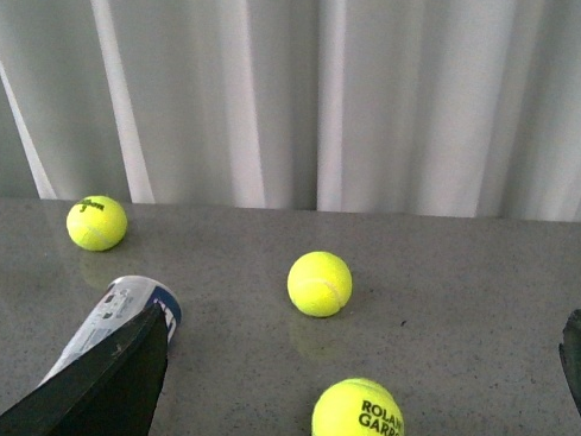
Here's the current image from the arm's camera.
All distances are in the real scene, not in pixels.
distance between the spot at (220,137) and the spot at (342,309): 30.4 cm.
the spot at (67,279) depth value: 56.8 cm.
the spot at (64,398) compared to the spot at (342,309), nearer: The spot at (64,398).
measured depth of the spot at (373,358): 45.0 cm.
